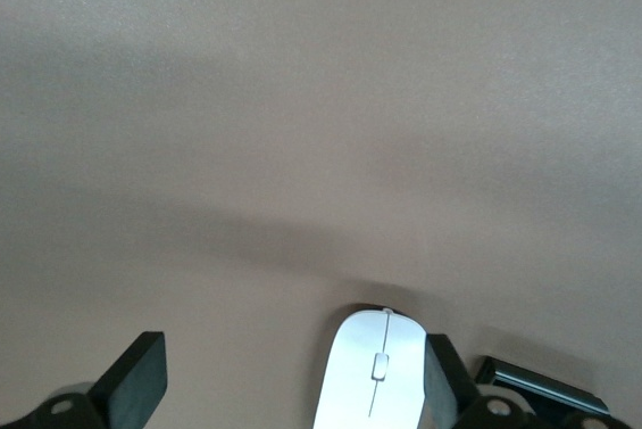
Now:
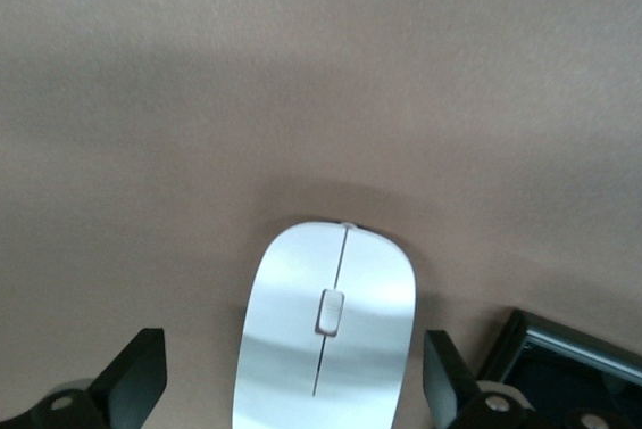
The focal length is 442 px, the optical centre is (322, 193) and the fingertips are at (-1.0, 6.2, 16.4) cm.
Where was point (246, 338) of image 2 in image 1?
[325, 384]
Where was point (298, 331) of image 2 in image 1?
[360, 379]
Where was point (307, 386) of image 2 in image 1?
[365, 411]
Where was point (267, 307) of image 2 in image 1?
[340, 366]
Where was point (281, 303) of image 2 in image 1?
[348, 362]
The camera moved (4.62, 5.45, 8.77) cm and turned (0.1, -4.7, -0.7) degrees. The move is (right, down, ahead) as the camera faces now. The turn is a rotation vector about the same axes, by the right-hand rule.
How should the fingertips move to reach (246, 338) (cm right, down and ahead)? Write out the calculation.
Match in image 1: (325, 384)
Lens distortion: small
Without the rotation = (325, 384) rotated by (-0.1, 4.7, 0.7) degrees = (359, 386)
Parallax in x = 359 - 246 = 113 px
Pixels from centre = 359 - 322 = 37 px
Depth = (focal length * move right - pixels from centre * move ahead) / parallax = (442 * 4.62 - 37 * 8.77) / 113 = (2042.04 - 324.49) / 113 = 1717.55 / 113 = 15.2 cm
Right of the camera = (x - centre x) * depth / focal length = (246 - 322) * 15.2 / 442 = -2.6 cm
Down from the camera = (y - centre y) * depth / focal length = (338 - 193) * 15.2 / 442 = 5.0 cm
Offset = (right, down, depth) - fingertips = (-2.6, 5.0, 15.2) - (-1.0, 6.2, 16.4) = (-1.6, -1.2, -1.2) cm
Between the fingers? maybe
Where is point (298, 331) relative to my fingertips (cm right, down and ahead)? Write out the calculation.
Match in image 1: (360, 379)
Lens distortion: small
Without the rotation = (360, 379) rotated by (-0.1, 4.7, 0.7) degrees = (395, 383)
Parallax in x = 395 - 298 = 97 px
Pixels from centre = 395 - 322 = 73 px
Depth = (focal length * move right - pixels from centre * move ahead) / parallax = (442 * 4.62 - 73 * 8.77) / 97 = (2042.04 - 640.21) / 97 = 1401.83 / 97 = 14.5 cm
Right of the camera = (x - centre x) * depth / focal length = (298 - 322) * 14.5 / 442 = -0.8 cm
Down from the camera = (y - centre y) * depth / focal length = (331 - 193) * 14.5 / 442 = 4.5 cm
Offset = (right, down, depth) - fingertips = (-0.8, 4.5, 14.5) - (-1.0, 6.2, 16.4) = (0.2, -1.7, -1.9) cm
Between the fingers? no
